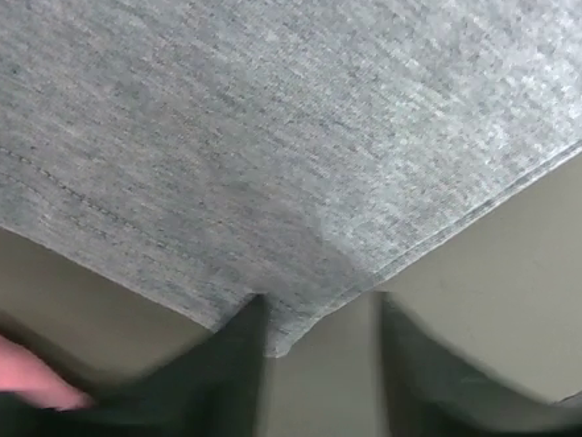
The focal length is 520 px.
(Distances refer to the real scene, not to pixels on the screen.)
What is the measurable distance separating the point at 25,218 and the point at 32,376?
0.178 ft

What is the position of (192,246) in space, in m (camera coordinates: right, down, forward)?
(-0.027, 0.008, 0.140)

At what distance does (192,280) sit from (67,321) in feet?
0.14

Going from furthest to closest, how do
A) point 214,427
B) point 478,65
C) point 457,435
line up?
1. point 478,65
2. point 214,427
3. point 457,435

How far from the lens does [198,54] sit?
0.346ft

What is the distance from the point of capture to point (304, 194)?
12.9cm

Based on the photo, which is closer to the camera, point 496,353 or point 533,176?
point 533,176

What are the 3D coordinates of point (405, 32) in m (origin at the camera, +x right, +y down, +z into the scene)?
(0.023, -0.037, 0.102)

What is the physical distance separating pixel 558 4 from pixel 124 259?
119mm

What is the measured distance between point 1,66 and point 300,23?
61mm

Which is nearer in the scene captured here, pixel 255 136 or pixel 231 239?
pixel 255 136

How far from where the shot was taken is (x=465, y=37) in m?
0.10

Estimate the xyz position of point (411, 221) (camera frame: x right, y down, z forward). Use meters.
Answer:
(0.032, 0.001, 0.135)

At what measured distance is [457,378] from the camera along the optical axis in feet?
0.27

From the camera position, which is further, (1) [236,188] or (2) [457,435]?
(1) [236,188]

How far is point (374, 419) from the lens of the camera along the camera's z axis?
0.21 metres

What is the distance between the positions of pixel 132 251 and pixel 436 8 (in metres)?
0.10

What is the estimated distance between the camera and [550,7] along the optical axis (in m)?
0.10

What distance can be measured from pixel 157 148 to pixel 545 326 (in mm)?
138

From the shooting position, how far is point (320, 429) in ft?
0.70

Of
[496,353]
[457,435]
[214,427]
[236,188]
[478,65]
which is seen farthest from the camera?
[496,353]

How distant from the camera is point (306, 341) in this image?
0.561 feet

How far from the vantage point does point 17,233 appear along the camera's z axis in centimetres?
13.6
